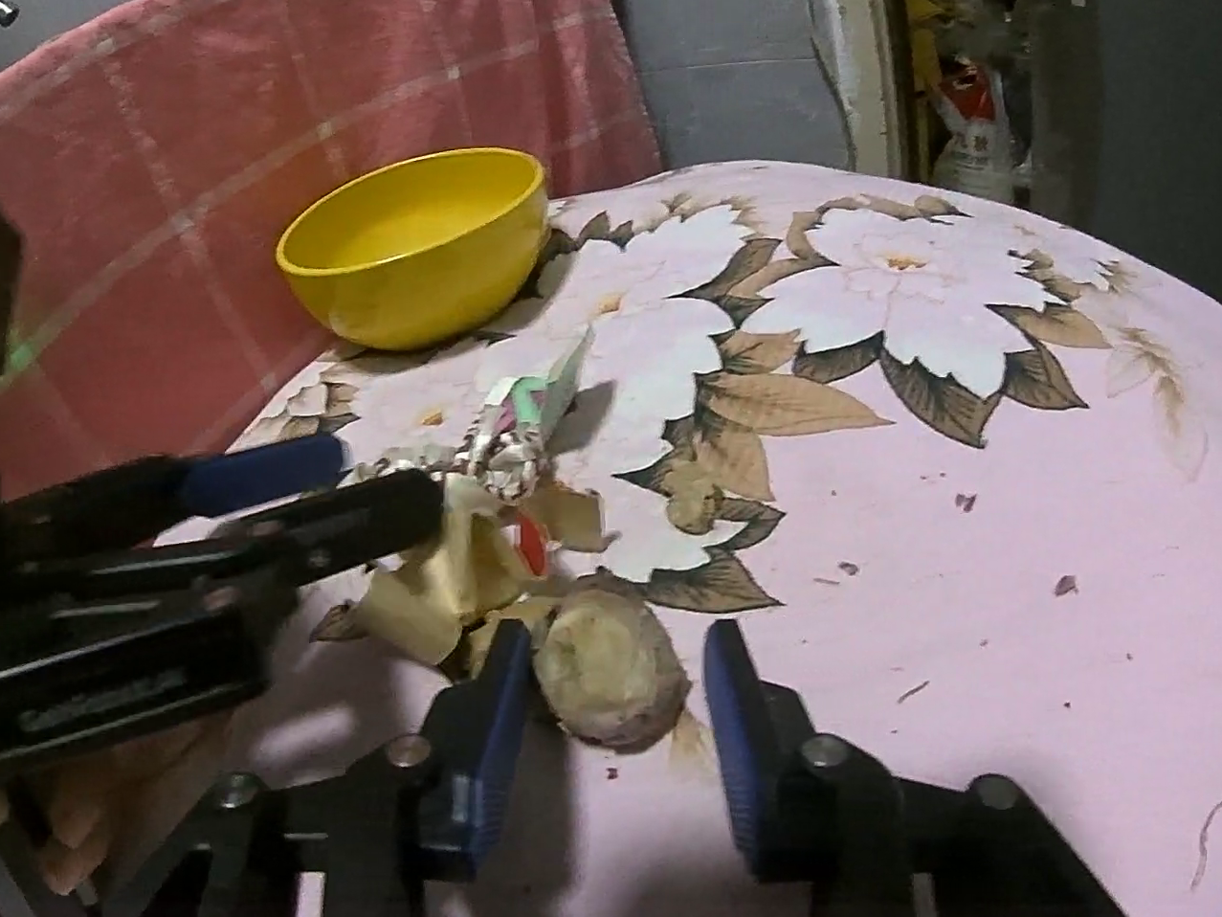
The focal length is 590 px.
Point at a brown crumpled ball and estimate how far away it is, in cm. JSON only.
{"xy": [610, 681], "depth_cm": 10.6}
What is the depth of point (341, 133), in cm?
26.2
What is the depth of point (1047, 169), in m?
0.839
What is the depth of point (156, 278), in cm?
20.0
